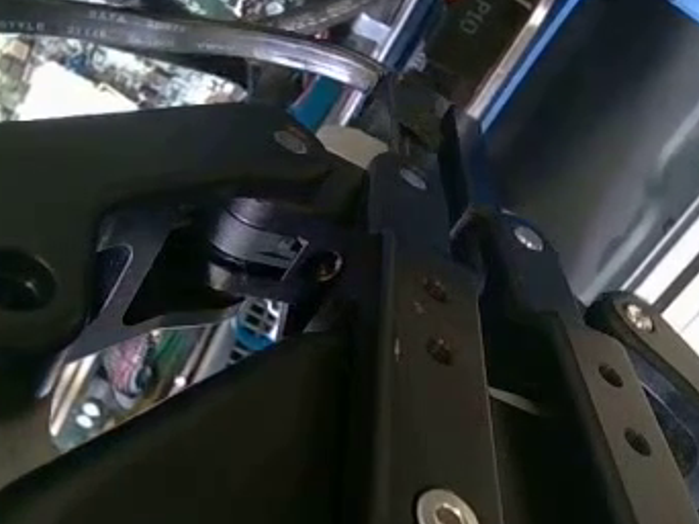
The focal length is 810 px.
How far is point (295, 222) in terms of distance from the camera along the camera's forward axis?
0.347 feet

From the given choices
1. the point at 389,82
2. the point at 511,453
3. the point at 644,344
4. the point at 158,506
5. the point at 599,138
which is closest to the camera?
the point at 158,506

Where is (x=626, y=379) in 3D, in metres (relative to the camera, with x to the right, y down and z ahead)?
(0.032, 0.013, 0.092)

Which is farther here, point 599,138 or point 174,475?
point 599,138

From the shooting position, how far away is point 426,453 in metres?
0.07

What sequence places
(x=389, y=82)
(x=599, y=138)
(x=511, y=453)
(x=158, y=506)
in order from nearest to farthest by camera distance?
1. (x=158, y=506)
2. (x=511, y=453)
3. (x=389, y=82)
4. (x=599, y=138)

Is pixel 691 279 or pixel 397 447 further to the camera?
pixel 691 279

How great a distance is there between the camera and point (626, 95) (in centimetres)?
22.0

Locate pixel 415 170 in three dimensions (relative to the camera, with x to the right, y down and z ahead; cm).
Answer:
(1.0, -1.4, 12.2)

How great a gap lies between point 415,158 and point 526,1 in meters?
0.05

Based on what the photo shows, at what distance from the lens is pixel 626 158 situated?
20.1cm

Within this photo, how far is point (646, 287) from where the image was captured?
0.531ft

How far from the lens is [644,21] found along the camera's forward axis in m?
0.23

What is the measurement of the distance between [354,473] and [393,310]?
21 mm

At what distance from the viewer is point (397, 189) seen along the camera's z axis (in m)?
0.11

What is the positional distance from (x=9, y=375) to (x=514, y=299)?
63mm

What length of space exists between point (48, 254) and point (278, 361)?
0.03 metres

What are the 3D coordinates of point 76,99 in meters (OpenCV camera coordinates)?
(-0.106, -0.063, 0.314)

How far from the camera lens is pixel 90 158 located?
88 millimetres

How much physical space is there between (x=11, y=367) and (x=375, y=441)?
3.1cm

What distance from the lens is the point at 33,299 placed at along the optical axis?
0.242ft

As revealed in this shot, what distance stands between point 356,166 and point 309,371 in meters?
0.04

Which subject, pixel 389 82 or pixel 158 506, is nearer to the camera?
pixel 158 506
